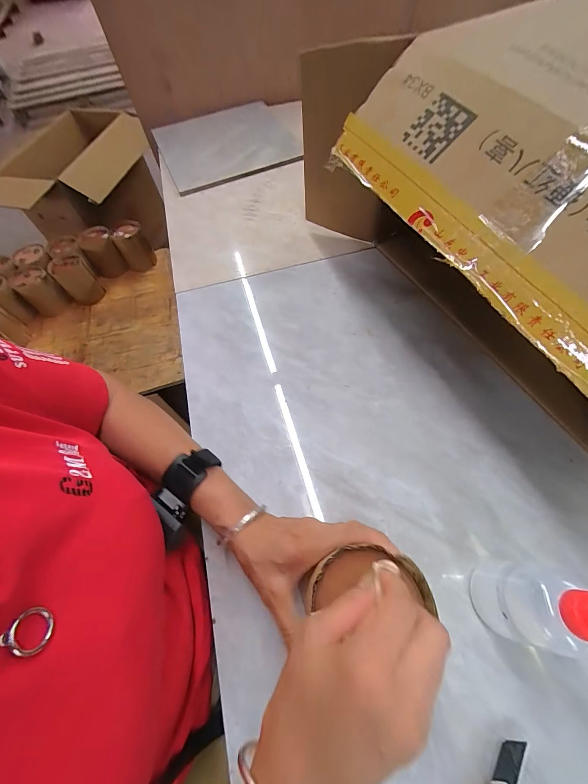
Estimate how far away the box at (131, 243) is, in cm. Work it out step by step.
Edges: (121, 224), (146, 271)
Actual size ≈ 15.8 cm
Size in the image = √((146 - 121)² + (271 - 224)²) = 53 px
Focal length ≈ 310 px
Distance from the camera = focal length · actual size / size in the image = 310 · 15.8 / 53 = 92.4 cm
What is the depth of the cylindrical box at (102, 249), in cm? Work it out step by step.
Edges: (89, 228), (115, 278)
Actual size ≈ 16.6 cm
Size in the image = √((115 - 89)² + (278 - 228)²) = 56 px
Distance from the camera = focal length · actual size / size in the image = 310 · 16.6 / 56 = 91.9 cm
